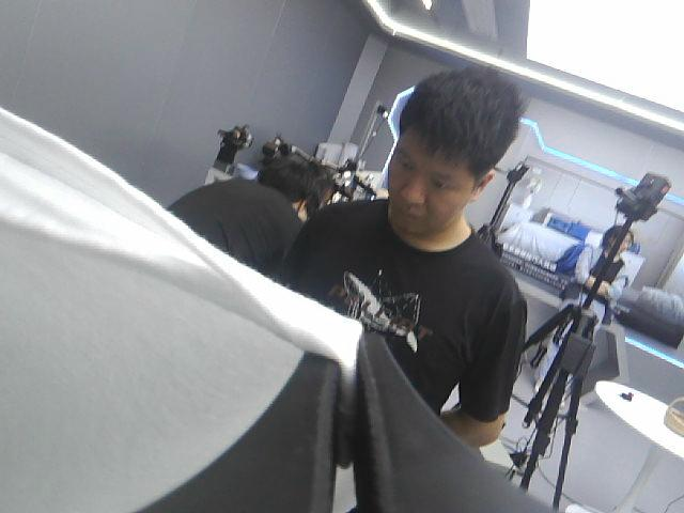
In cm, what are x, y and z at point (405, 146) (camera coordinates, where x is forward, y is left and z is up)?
(76.3, -9.4, 12.3)

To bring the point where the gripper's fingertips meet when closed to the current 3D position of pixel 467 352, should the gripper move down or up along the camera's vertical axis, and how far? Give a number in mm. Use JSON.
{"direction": "down", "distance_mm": 169}

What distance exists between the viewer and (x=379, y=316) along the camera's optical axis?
89.0cm

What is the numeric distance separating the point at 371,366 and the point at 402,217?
746mm

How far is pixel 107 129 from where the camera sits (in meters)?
2.628

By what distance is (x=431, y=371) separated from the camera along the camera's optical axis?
88.1cm

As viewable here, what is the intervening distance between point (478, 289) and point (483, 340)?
89 mm

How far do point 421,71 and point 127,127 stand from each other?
268.2cm

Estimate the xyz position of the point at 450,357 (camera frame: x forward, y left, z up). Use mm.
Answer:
(876, -181, -208)

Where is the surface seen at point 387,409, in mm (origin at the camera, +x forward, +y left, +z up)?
(86, -8, -29)

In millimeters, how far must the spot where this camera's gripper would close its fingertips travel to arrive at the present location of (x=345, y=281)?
798

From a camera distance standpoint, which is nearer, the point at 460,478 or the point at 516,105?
the point at 460,478

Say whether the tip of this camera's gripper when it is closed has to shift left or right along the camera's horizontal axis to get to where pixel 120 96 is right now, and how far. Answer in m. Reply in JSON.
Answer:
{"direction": "left", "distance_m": 1.078}

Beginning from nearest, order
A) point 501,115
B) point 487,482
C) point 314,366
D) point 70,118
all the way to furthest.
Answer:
point 487,482 → point 314,366 → point 501,115 → point 70,118

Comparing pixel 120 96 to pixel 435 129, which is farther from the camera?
pixel 120 96

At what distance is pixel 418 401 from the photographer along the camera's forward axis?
0.089 metres

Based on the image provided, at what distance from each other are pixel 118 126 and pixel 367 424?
9.451ft

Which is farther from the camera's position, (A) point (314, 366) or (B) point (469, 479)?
(A) point (314, 366)

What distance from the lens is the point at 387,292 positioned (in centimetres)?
89.1

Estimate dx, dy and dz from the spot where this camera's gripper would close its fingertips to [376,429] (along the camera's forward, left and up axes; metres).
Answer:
(-0.042, -0.004, 0.002)

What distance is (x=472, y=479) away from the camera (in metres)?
0.067

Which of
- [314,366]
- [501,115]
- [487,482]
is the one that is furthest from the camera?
[501,115]

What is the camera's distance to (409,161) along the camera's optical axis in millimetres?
767

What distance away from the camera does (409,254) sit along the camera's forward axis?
888mm

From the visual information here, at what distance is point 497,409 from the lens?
91.5 cm

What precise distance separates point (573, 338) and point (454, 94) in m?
1.257
